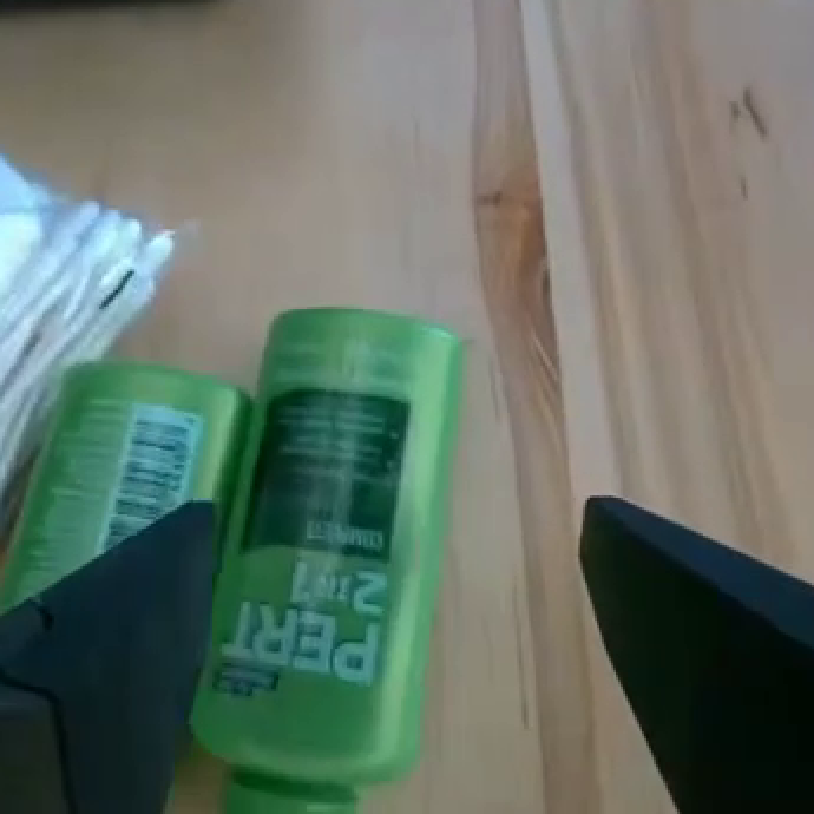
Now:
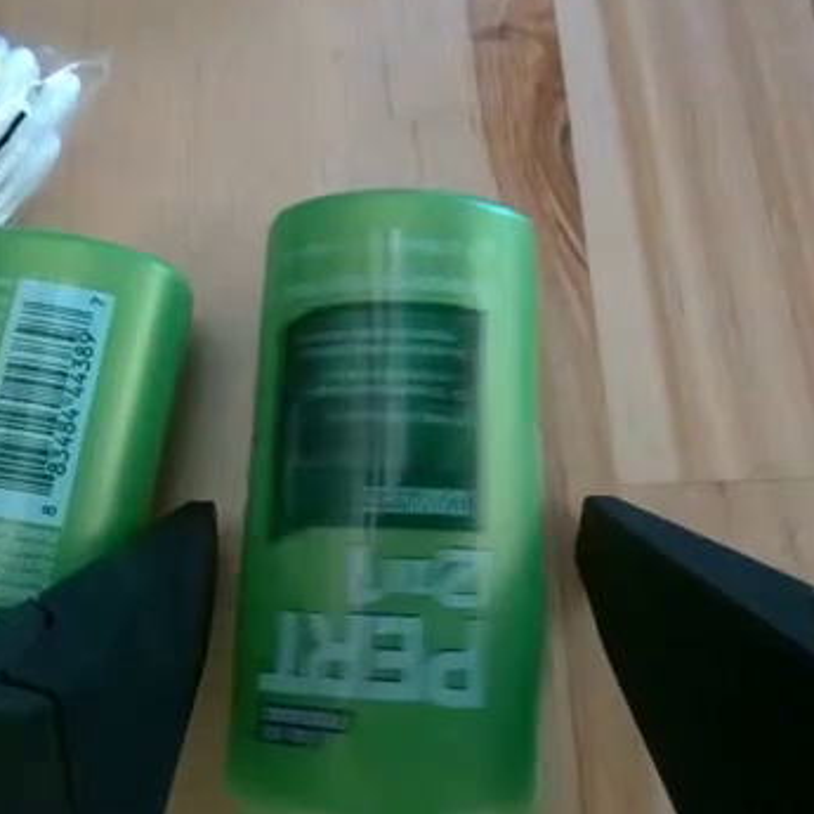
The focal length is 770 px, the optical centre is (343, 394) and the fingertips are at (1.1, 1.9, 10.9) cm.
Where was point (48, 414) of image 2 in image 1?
[155, 504]
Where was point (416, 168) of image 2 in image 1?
[425, 304]
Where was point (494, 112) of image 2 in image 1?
[489, 262]
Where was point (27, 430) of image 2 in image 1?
[140, 517]
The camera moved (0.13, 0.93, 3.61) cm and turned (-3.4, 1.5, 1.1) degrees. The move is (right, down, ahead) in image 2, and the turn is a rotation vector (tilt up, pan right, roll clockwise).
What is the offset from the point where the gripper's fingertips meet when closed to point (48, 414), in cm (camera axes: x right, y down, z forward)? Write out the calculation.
Same point in image 1: (155, 504)
Lens distortion: small
With the camera's turn undone = (155, 504) rotated by (3.4, -1.5, -1.1) degrees = (137, 462)
Shift in x = 137 - 48 = 89 px
Pixels from centre = 137 - 343 = -206 px
Depth = (focal length * move right - pixels from centre * move ahead) / shift = (770 * 0.13 - (-206) * 3.61) / 89 = (100.1 - (-743.66)) / 89 = 843.76 / 89 = 9.5 cm
Right of the camera = (x - centre x) * depth / focal length = (48 - 343) * 9.5 / 770 = -3.6 cm
Down from the camera = (y - centre y) * depth / focal length = (414 - 394) * 9.5 / 770 = 0.2 cm
From the fingertips = (right, down, depth) - fingertips = (-3.6, 0.2, 9.5) - (1.1, 1.9, 10.9) = (-4.7, -1.7, -1.4) cm
Would closing now pinch that exact spot? no
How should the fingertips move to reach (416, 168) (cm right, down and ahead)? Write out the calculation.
Same point in image 1: (425, 304)
Lens distortion: small
With the camera's turn undone = (425, 304) rotated by (3.4, -1.5, -1.1) degrees = (403, 256)
Shift in y = 256 - 168 = 88 px
Pixels from centre = 256 - 394 = -138 px
Depth = (focal length * move down - pixels from centre * move ahead) / shift = (770 * 0.93 - (-138) * 3.61) / 88 = (716.1 - (-498.18)) / 88 = 1214.28 / 88 = 13.8 cm
Right of the camera = (x - centre x) * depth / focal length = (416 - 343) * 13.8 / 770 = 1.3 cm
Down from the camera = (y - centre y) * depth / focal length = (168 - 394) * 13.8 / 770 = -4.1 cm
From the fingertips = (right, down, depth) - fingertips = (1.3, -4.1, 13.8) - (1.1, 1.9, 10.9) = (0.2, -6.0, 2.9) cm
Would closing now pinch that exact spot? no
